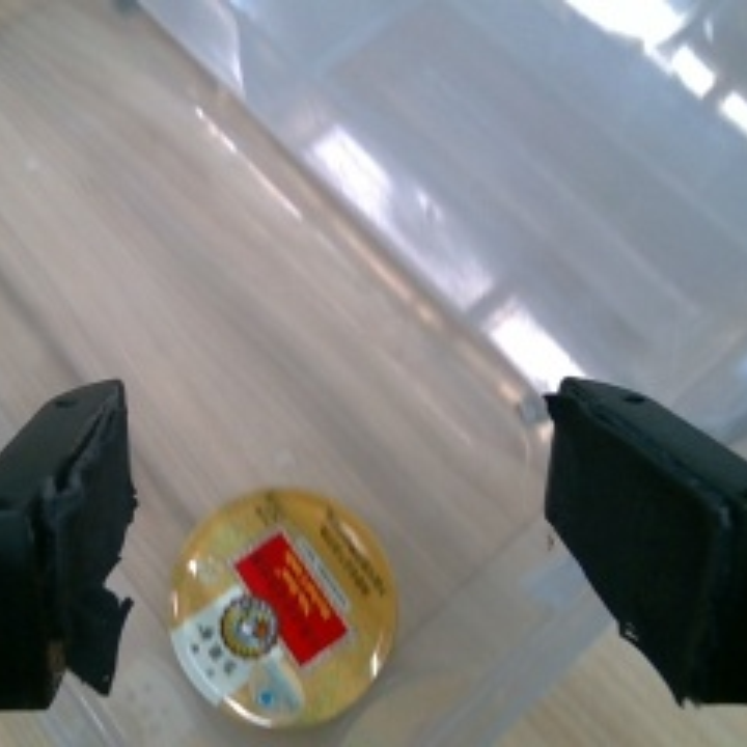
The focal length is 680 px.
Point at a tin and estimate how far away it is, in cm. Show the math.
Location: (284, 627)
Endpoints: (172, 608), (396, 608)
Apparent size = 396 - 172 = 224 px
Actual size ≈ 6.6 cm
Depth = focal length * actual size / apparent size = 680 * 6.6 / 224 = 20.0 cm
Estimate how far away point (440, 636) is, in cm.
22.0
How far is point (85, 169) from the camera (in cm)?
27.7
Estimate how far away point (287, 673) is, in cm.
19.4
